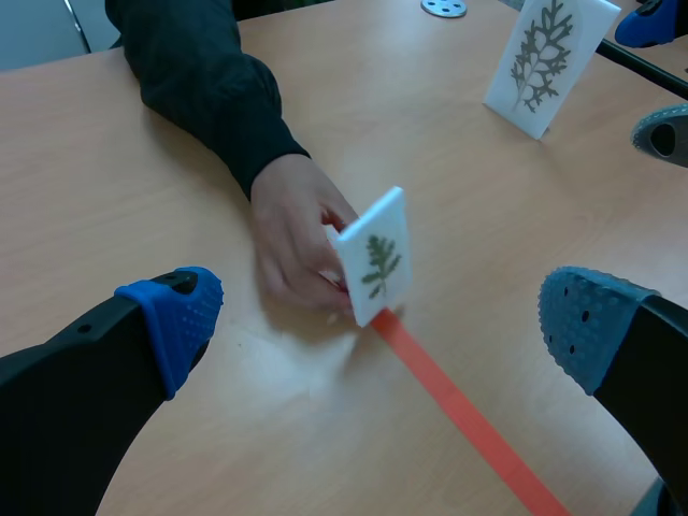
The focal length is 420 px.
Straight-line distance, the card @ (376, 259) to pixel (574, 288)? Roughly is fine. about 0.18 metres
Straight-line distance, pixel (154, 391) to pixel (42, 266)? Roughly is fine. about 0.30 metres
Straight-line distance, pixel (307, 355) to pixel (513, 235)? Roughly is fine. about 0.22 metres
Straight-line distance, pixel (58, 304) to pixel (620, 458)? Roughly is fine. about 0.41 metres
